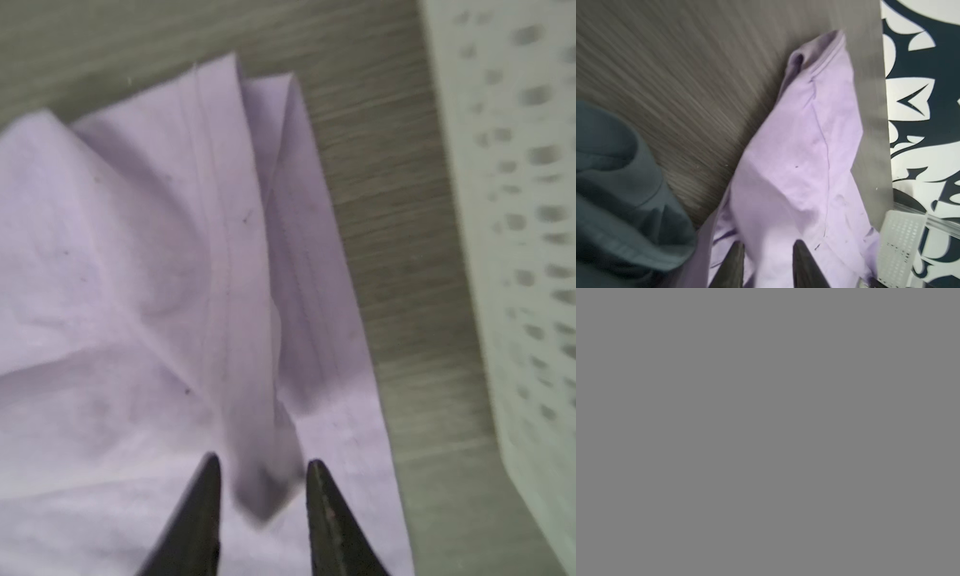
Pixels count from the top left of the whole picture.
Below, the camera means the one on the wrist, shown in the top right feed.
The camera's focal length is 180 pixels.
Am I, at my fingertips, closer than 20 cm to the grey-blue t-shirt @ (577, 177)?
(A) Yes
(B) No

A

